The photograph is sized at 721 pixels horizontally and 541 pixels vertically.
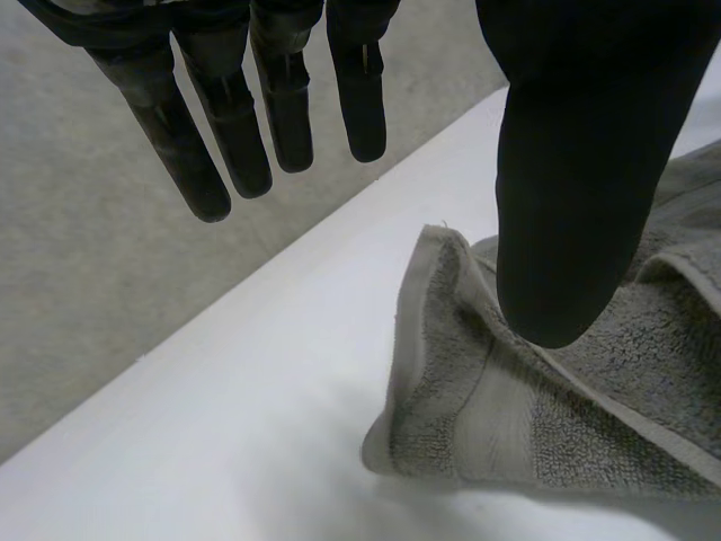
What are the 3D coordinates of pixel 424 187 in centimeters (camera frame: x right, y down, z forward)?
(9.5, -13.1, 67.1)

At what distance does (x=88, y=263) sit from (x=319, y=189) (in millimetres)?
374

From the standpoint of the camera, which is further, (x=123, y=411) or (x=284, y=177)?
(x=284, y=177)

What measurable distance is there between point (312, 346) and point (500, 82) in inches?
32.64

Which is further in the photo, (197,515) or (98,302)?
(98,302)

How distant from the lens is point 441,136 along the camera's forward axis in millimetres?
875

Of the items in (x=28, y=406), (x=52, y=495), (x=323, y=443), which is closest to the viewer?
(x=323, y=443)

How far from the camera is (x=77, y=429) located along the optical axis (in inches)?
21.78

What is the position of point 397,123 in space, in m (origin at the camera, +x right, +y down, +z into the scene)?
(0.069, -0.292, 0.855)

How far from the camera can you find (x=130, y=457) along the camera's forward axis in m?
0.451

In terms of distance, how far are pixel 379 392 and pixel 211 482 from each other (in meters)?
0.162

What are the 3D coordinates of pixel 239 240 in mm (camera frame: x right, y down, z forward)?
(-198, -54, 715)

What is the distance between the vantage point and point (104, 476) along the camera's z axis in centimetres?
44.3

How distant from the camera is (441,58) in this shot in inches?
35.22

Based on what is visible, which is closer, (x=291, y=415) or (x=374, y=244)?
(x=291, y=415)

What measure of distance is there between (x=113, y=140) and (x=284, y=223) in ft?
0.907

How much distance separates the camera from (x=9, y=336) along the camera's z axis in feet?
1.850

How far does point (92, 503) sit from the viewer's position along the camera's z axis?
415 millimetres

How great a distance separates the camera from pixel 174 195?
25.68 inches

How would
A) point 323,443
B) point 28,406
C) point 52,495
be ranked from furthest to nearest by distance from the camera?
point 28,406 > point 52,495 > point 323,443

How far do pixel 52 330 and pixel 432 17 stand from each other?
85.5 cm

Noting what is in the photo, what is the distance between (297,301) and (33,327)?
1.168 ft

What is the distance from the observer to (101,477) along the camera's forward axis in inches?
17.44
